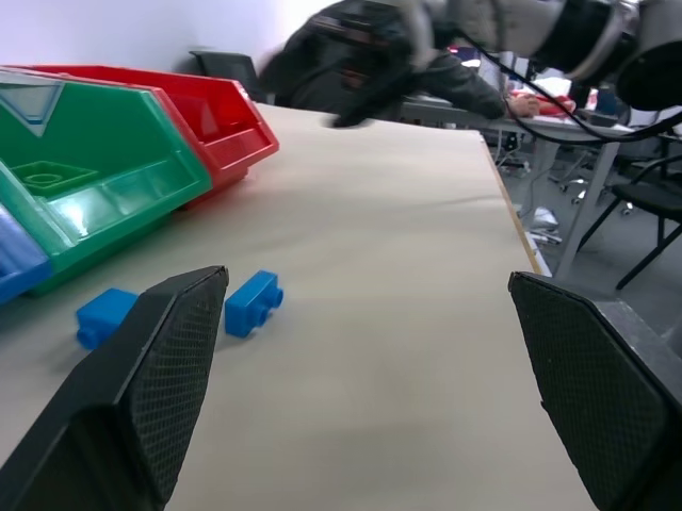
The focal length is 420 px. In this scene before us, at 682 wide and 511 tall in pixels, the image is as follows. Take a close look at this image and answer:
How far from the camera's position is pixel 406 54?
0.29 m

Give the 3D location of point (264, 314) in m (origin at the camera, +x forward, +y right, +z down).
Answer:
(0.190, -0.034, 0.027)

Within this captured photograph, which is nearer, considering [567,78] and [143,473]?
[143,473]

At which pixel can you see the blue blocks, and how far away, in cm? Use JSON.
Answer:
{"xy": [253, 302], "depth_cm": 18.3}

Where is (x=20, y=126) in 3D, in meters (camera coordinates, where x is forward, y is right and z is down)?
(0.275, -0.212, -0.087)

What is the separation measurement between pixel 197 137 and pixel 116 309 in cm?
18.0

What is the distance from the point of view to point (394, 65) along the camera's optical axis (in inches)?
11.46

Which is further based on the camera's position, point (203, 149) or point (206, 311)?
point (203, 149)

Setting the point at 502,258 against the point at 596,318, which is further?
the point at 502,258

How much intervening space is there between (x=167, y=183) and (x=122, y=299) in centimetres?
9.3

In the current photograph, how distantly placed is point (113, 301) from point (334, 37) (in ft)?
0.79

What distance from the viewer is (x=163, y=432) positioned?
0.217 feet

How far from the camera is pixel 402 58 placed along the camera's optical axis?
11.37 inches

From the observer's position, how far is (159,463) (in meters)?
0.07

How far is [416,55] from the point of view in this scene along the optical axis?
28.8 centimetres

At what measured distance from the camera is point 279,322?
19.8 centimetres

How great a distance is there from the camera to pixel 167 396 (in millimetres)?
68

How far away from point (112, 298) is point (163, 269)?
5.9 centimetres
